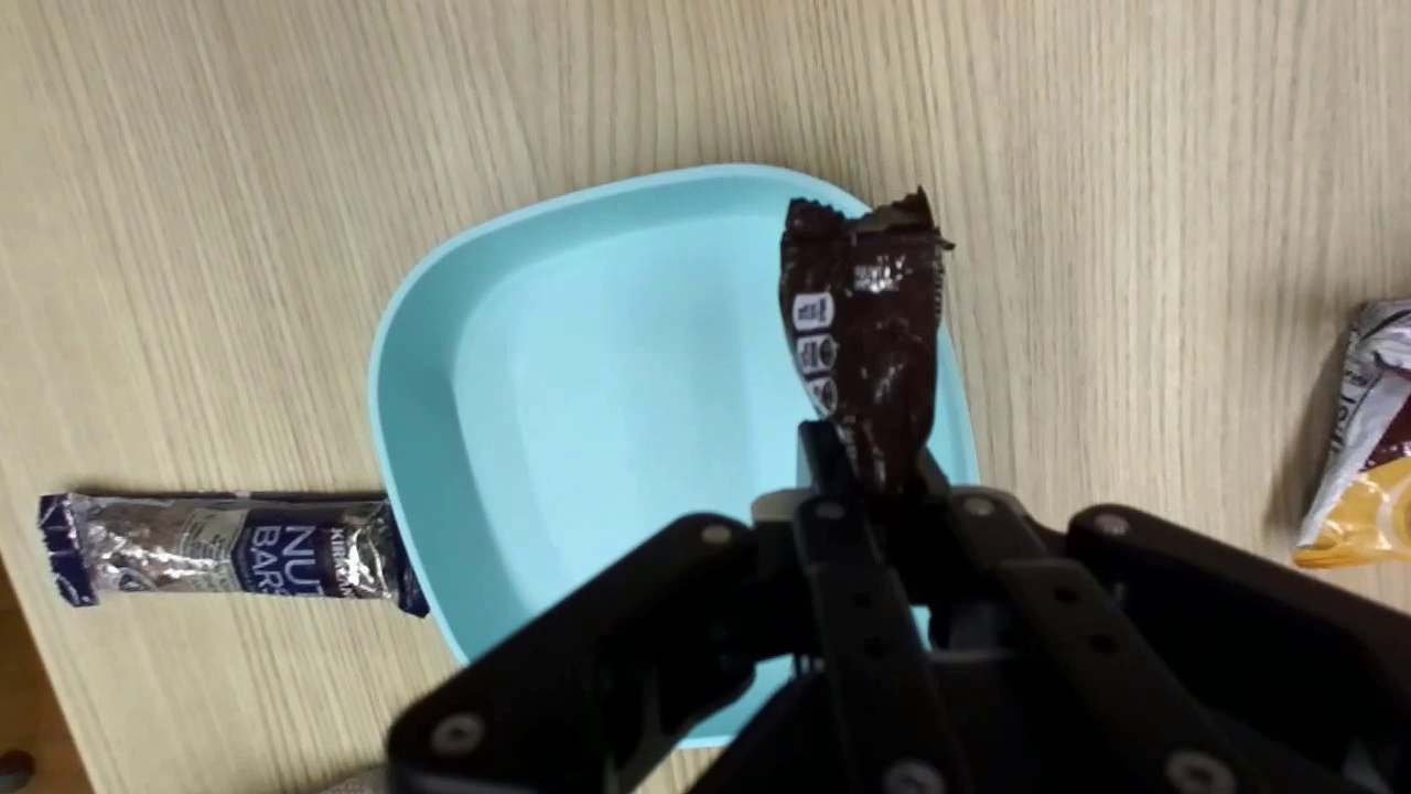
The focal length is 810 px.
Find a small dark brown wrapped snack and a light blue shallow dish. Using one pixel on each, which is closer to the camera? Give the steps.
Small dark brown wrapped snack: pixel (865, 321), depth ≈ 13.6 cm
Light blue shallow dish: pixel (595, 387), depth ≈ 28.7 cm
Compare the depths: 13.6 < 28.7
Answer: small dark brown wrapped snack
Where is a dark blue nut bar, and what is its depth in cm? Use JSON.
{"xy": [233, 546], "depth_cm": 30.2}
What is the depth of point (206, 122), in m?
0.286
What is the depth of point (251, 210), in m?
0.291
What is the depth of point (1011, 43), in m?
0.241
